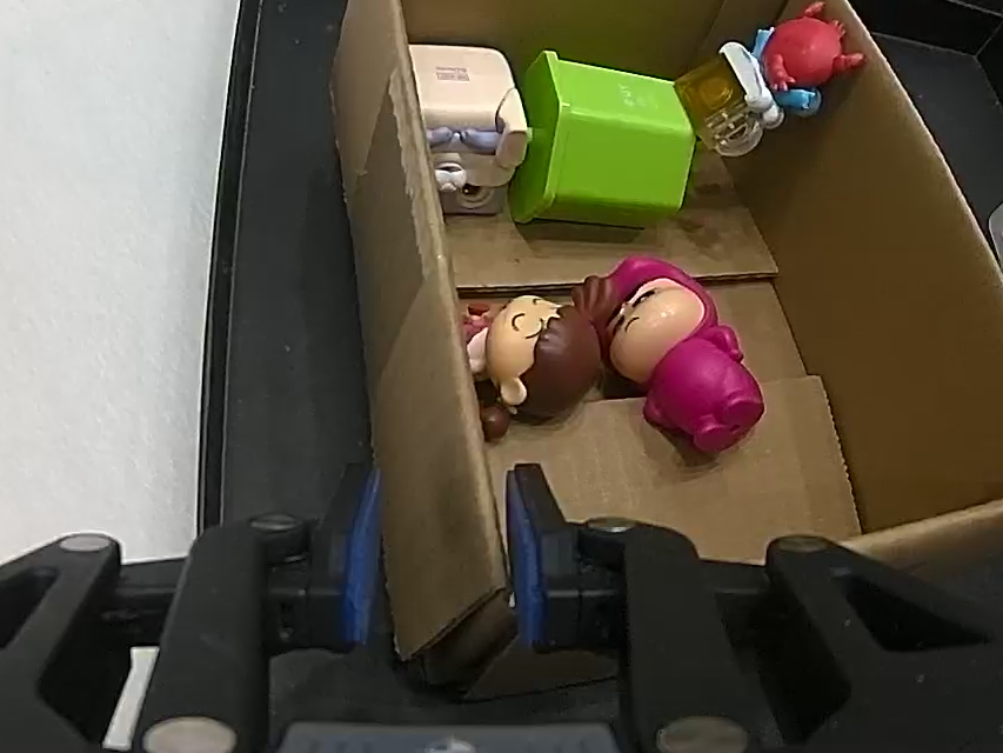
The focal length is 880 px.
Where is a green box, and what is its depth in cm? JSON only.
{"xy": [609, 137], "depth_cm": 26.9}
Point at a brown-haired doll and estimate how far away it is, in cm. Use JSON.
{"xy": [530, 348], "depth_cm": 23.8}
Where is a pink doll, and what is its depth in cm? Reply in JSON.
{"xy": [655, 317], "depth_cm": 24.8}
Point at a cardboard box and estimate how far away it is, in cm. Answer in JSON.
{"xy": [916, 434], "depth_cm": 23.4}
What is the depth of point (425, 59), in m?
0.275
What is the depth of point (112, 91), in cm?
31.8
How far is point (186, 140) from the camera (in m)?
0.311
